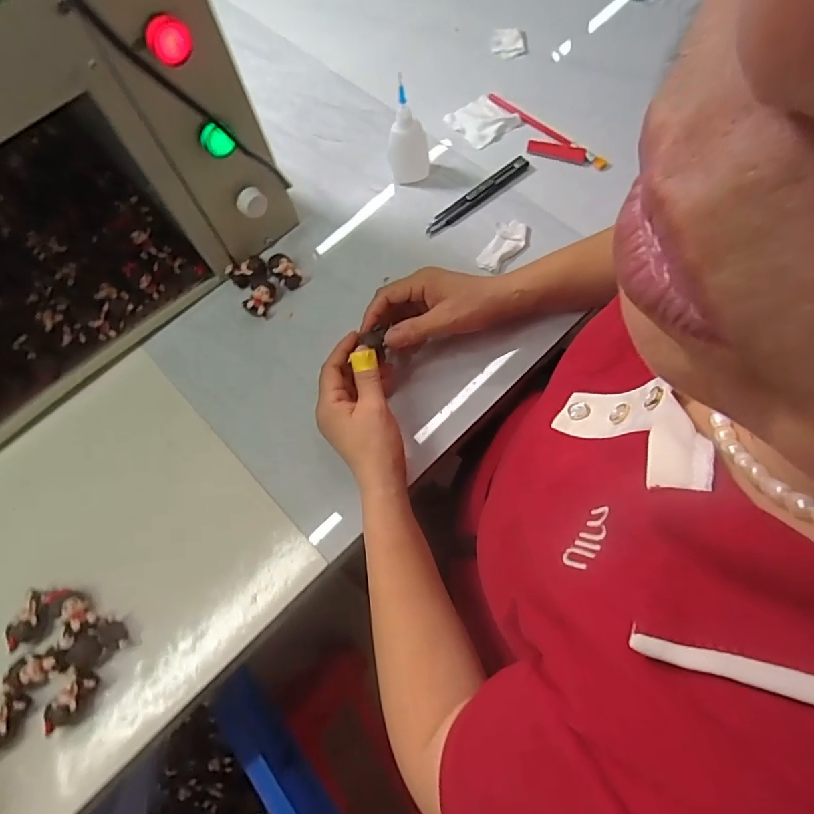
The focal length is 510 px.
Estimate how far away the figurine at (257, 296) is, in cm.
51.3
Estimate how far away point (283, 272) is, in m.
0.51
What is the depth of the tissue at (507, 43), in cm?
62.4
